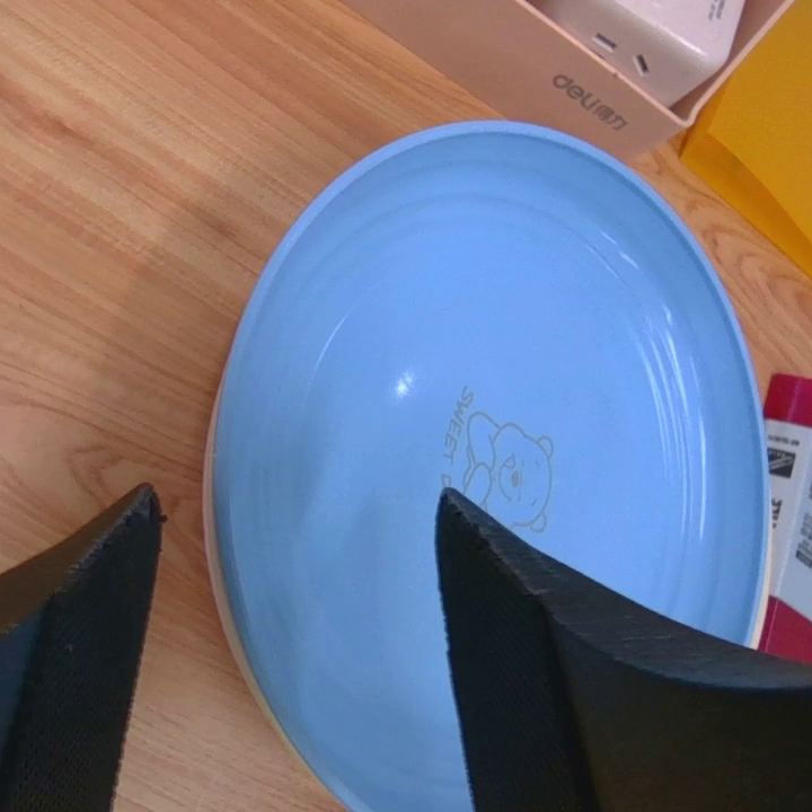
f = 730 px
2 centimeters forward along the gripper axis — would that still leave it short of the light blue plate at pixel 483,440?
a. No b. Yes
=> b
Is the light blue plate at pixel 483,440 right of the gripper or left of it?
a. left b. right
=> b
